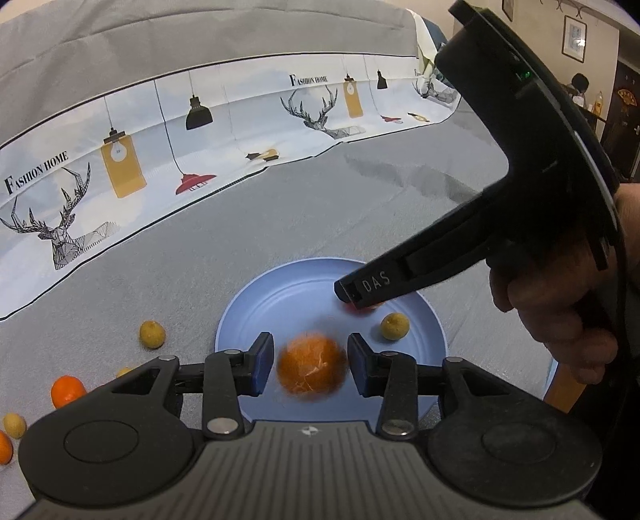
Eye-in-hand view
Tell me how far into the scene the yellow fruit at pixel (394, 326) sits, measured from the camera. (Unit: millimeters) 261 millimeters
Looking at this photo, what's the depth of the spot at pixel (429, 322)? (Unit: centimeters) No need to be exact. 27 centimeters
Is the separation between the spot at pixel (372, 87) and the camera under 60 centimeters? No
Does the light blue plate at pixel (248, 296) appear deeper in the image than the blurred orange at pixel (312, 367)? Yes
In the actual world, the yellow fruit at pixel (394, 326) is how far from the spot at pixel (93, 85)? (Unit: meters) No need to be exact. 0.58 meters
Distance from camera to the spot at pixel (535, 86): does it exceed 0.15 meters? No
